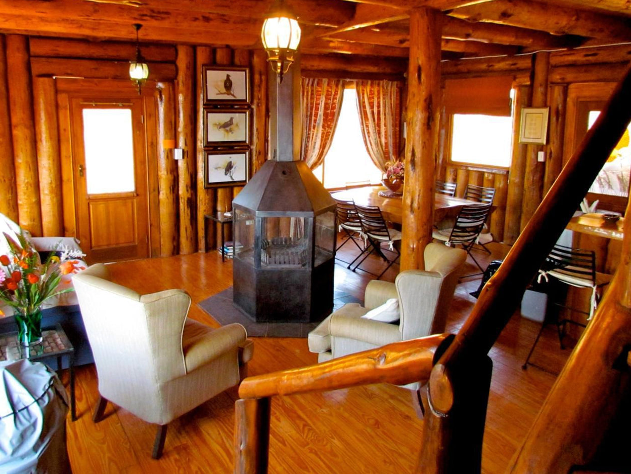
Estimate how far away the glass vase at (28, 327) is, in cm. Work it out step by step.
Endpoints: (28, 313), (28, 346)
Real span ≈ 19.9 cm
Span in the image = 346 - 313 = 33 px
Focal length ≈ 530 px
Distance from the camera = focal length * real span / span in the image = 530 * 19.9 / 33 = 319.6 cm
